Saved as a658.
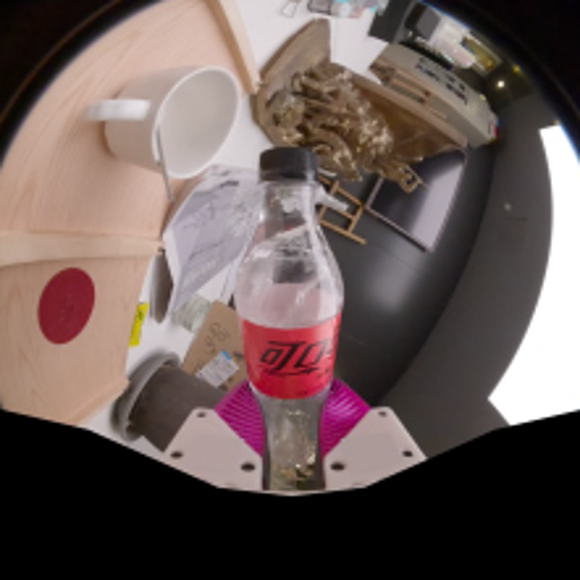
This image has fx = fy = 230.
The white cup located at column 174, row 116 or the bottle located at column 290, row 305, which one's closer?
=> bottle
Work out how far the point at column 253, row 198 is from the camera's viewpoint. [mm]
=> 524
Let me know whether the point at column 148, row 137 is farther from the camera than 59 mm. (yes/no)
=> Yes
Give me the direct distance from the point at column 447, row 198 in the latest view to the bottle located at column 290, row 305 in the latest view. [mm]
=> 2708
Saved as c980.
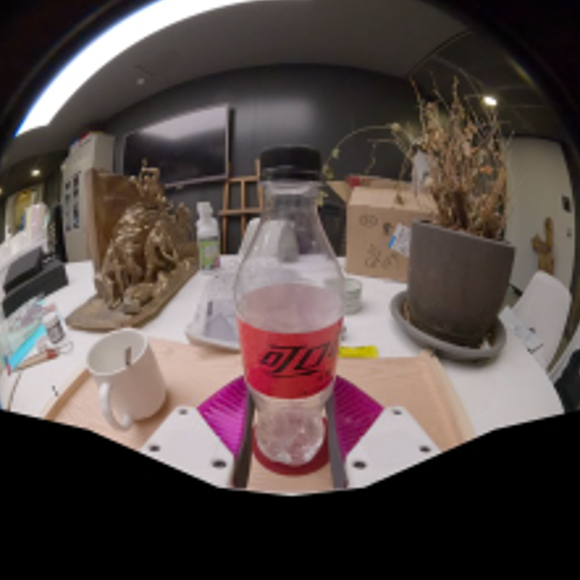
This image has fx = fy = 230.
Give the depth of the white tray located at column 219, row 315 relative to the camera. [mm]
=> 435
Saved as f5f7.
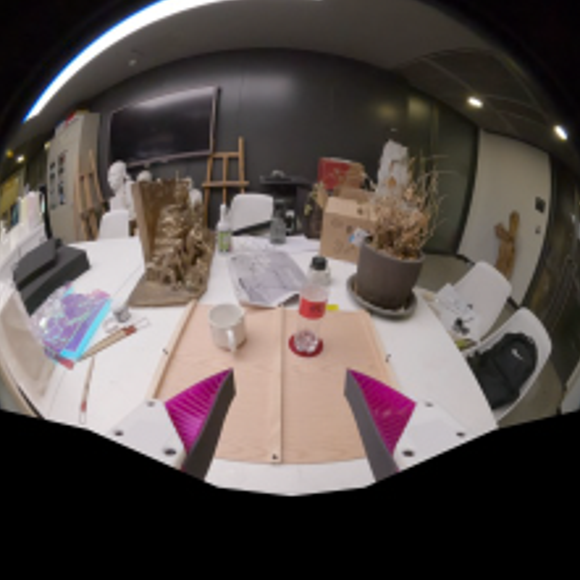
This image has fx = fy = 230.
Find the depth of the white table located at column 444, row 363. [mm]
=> 525
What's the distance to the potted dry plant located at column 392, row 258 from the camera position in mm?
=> 603
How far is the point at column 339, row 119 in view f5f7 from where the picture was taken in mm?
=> 1989
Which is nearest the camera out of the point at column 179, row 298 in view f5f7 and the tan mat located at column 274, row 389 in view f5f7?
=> tan mat located at column 274, row 389 in view f5f7
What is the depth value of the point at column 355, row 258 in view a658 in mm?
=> 2276
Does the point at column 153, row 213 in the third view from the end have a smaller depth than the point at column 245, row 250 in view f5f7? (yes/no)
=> Yes
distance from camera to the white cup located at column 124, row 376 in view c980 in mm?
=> 167
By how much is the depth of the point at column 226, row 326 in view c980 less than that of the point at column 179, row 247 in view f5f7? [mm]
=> 263
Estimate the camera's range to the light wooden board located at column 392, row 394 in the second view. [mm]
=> 251
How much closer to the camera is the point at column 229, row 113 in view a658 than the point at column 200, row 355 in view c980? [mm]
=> 191
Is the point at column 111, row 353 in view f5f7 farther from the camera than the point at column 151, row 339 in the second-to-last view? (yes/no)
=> Yes
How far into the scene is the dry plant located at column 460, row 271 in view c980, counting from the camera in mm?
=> 259
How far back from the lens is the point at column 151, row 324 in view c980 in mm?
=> 414
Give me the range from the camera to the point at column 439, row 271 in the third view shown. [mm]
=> 2766
